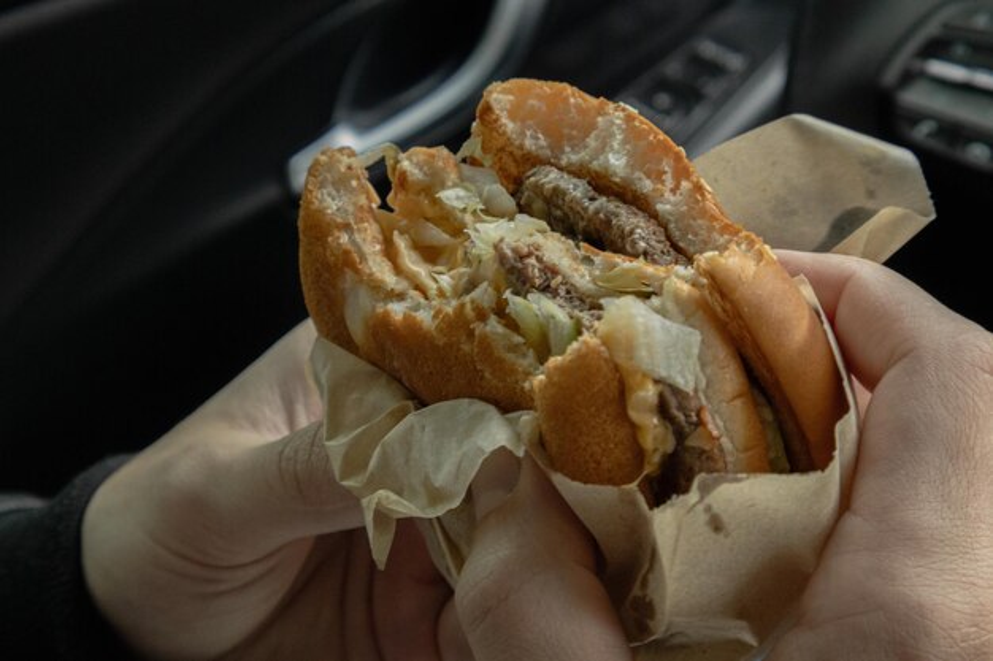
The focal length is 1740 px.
What is the longest dimension of the hamburger @ column 571, row 294 in centimeters? Number only.

10.5

Give me the range from the camera to the hamburger @ column 571, row 294. In centimeters, please. Number only.

31.4

